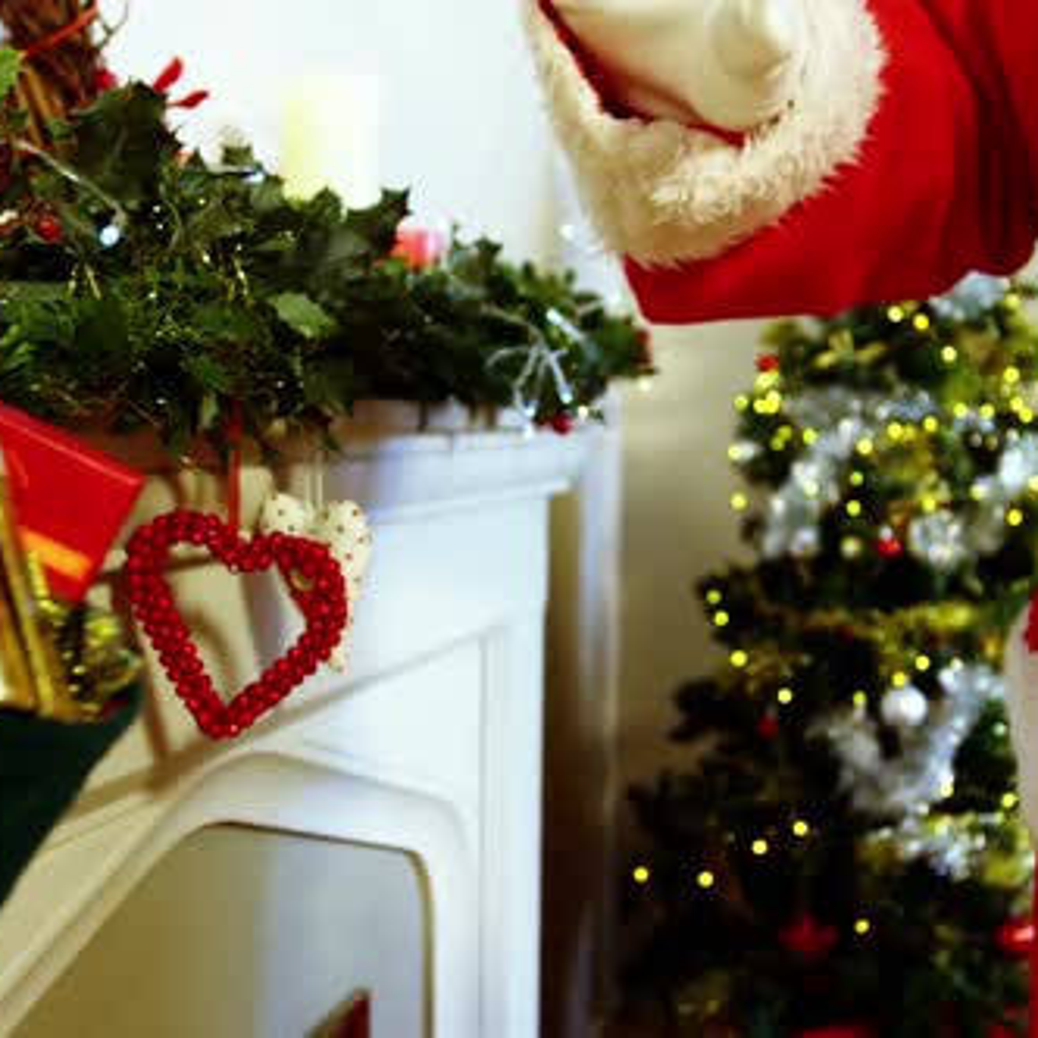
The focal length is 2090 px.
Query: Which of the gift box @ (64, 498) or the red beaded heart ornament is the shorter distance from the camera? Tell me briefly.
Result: The nearer one is the gift box.
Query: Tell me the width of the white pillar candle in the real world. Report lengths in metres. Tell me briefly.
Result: The white pillar candle: about 0.073 metres.
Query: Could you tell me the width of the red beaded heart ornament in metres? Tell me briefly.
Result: I'd say 0.102 metres.
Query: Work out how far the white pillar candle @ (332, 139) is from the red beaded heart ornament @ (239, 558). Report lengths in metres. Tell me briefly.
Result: Looks like 0.502 metres.
